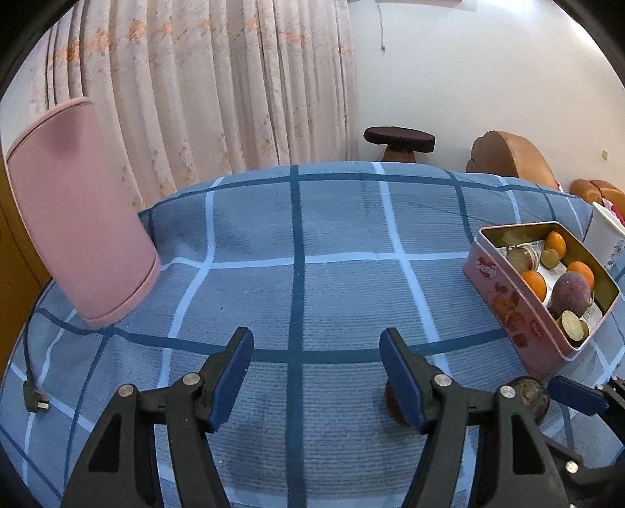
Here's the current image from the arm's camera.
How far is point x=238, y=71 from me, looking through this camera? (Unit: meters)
0.85
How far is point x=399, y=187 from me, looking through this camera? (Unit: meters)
0.26
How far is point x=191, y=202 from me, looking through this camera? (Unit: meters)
0.26
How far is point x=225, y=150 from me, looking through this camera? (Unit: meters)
0.96
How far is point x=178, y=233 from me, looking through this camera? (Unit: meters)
0.27
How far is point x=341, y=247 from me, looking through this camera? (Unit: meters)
0.24
